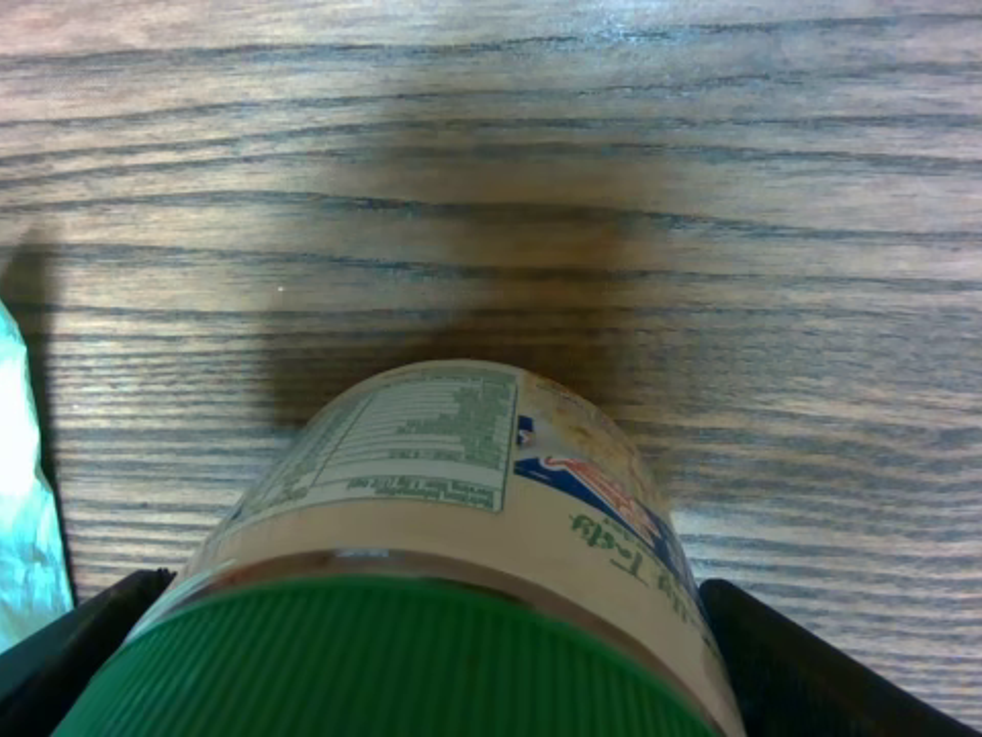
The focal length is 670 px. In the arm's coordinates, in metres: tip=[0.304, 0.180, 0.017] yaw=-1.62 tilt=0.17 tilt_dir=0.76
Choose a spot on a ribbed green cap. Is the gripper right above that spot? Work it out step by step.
Ribbed green cap: pixel (363, 656)
Where the gripper would land: (449, 517)
Offset right in the image ≈ -0.001 m
Offset up in the image ≈ 0.023 m (measured in the arm's xy plane; from this camera angle, the point appears below the landing spot)
Image right, in the arm's axes = (cos(yaw), sin(yaw)) = (cos(-1.62), sin(-1.62)) = (-0.049, -0.999)
Image up, in the arm's axes = (-sin(yaw), cos(yaw)) = (0.999, -0.049)
Move = offset right · image right + offset up · image up = -0.001 · (-0.049, -0.999) + 0.023 · (0.999, -0.049) = (0.023, 0.000) m
Goal = tip + move = (0.304, 0.180) + (0.023, 0.000) = (0.327, 0.180) m
Length of the move = √(0.023² + 0.000²) = 0.023 m
Lined up (within 0.02 m)? 0.023 ≥ 0.02, so no
